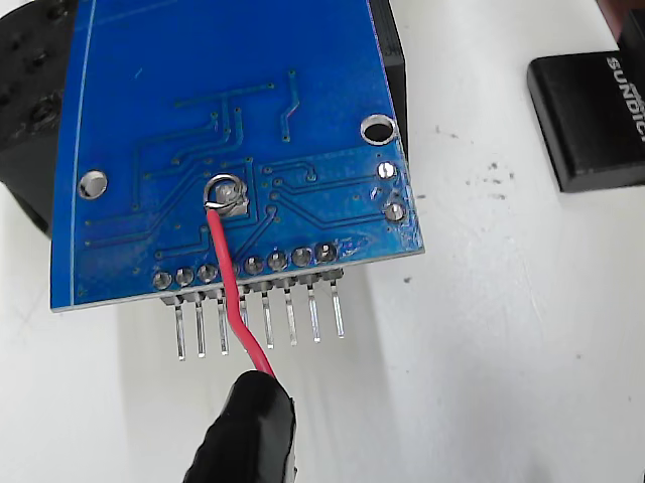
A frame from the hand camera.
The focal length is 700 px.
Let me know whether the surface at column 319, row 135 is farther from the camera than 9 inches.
no
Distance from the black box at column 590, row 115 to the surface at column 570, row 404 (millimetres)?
101
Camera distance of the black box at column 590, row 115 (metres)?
0.228
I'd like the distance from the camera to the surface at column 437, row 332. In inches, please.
8.4
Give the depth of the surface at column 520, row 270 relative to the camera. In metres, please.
0.220
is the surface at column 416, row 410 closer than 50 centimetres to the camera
yes
